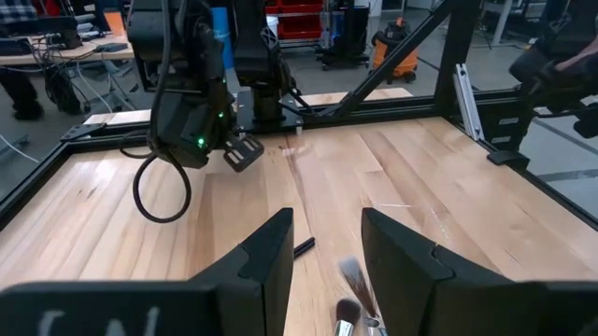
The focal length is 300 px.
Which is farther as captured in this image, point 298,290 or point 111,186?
point 111,186

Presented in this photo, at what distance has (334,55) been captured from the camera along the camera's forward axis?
145.47 inches

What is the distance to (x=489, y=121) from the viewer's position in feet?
2.150

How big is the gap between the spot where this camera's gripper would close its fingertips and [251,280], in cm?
5.4

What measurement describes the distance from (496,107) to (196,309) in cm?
76.3

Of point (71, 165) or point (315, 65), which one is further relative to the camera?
point (315, 65)

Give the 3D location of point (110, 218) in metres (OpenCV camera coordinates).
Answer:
(-0.254, 0.064, 0.400)

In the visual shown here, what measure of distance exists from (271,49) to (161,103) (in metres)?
0.242

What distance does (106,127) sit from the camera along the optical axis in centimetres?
59.5

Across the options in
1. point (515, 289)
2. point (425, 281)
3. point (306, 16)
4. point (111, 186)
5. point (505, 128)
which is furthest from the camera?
point (306, 16)

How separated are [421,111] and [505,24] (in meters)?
4.853

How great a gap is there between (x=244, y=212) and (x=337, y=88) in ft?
9.343

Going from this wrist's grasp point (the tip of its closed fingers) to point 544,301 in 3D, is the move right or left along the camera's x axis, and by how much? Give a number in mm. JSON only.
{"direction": "right", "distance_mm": 19}

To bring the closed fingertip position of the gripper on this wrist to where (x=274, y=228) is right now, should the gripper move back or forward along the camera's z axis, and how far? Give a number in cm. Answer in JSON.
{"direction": "back", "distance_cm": 2.2}

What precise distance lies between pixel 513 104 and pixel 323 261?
592 mm

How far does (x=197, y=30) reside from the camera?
28.9 cm

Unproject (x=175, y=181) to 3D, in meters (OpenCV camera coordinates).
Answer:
(-0.195, 0.017, 0.466)

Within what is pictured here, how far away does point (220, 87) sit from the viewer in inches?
13.33

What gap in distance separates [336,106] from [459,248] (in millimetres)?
356

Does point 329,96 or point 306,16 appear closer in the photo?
point 329,96

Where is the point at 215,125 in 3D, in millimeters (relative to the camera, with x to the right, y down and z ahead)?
(-106, -55, 371)

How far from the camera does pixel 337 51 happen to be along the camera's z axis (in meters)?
3.683

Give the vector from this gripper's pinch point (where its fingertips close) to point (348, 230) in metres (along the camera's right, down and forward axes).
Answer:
(0.047, 0.054, 0.264)

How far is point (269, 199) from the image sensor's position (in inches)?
16.76

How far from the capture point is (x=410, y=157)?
0.510 meters

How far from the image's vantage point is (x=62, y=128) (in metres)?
2.503

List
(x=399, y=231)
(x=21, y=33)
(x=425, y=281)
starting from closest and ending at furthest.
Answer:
(x=425, y=281) < (x=399, y=231) < (x=21, y=33)
